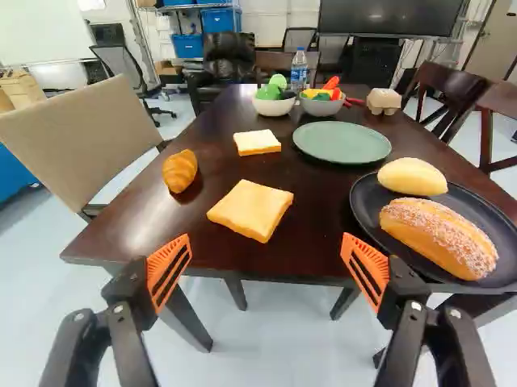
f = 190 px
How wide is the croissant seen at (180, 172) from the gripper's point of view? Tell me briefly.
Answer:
Around 86 millimetres, I'd say.
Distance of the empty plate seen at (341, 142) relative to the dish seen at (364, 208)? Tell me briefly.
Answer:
It comes to 270 millimetres.
